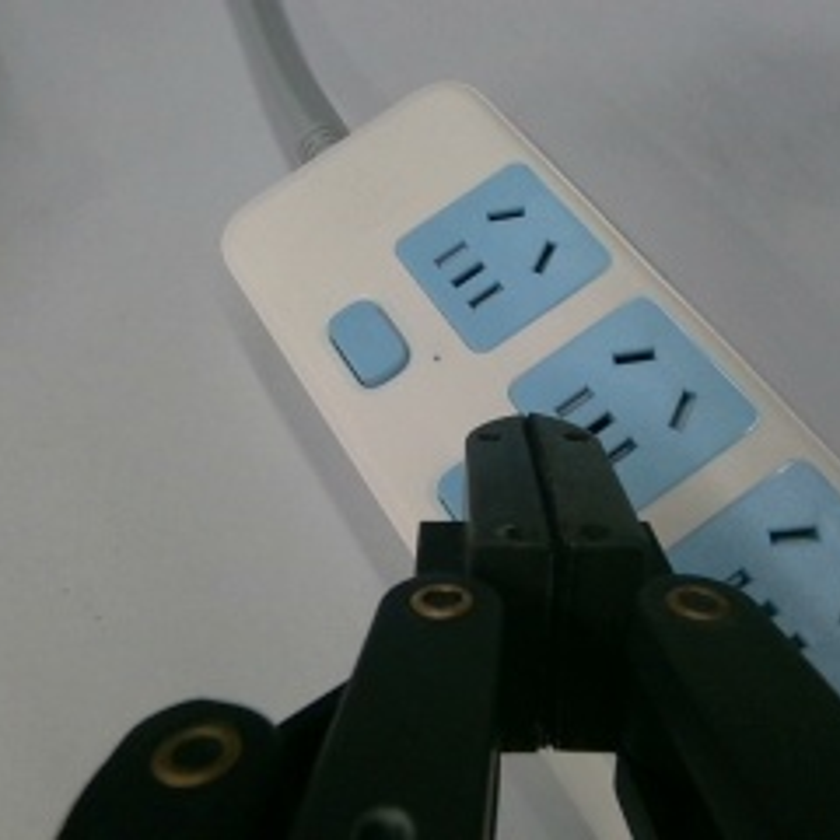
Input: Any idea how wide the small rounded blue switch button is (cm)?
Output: 1.2 cm
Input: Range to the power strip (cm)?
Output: 15.3 cm
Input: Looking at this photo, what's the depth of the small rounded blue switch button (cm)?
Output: 15.3 cm
